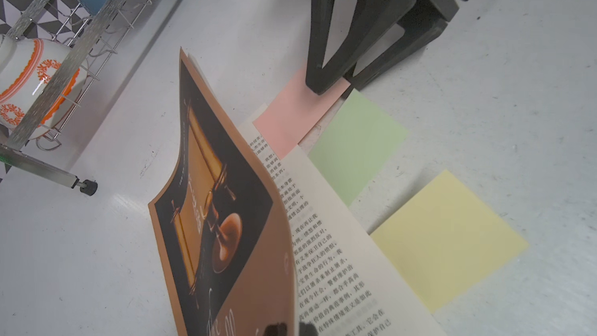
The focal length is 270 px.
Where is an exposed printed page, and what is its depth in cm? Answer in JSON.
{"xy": [376, 327], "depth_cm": 15.6}
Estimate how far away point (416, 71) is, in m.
0.200
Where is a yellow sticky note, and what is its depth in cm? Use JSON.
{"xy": [445, 239], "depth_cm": 15.4}
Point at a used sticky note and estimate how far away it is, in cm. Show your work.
Pixel: (363, 137)
Edge pixels: (327, 127), (379, 169)
Apparent span = √((379 − 327)² + (169 − 127)²) = 67 px
Physical span ≈ 4.8 cm
Depth = focal length × physical span ÷ apparent span = 270 × 4.8 ÷ 67 = 19.3 cm
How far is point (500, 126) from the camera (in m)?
0.167
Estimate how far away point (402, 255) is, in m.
0.161
